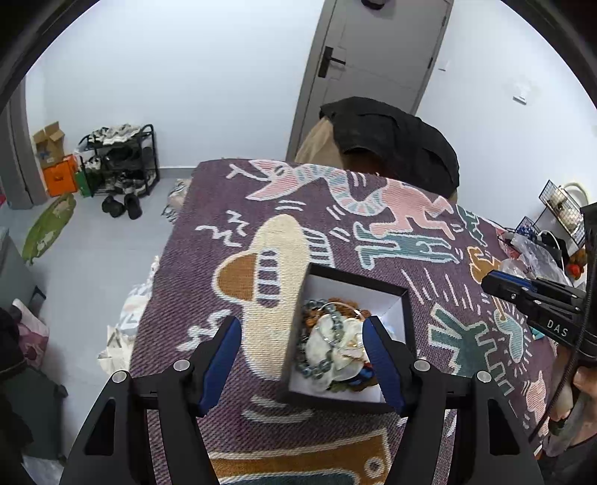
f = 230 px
the patterned purple cloth at <231, 284> distance from viewpoint: 9.4 inches
the black garment at <396, 138> range from camera: 22.0 inches
nearer item, point <237, 218> vs the shoe rack at <119, 160>: point <237, 218>
nearer item, point <457, 309> vs point <259, 346>: point <259, 346>
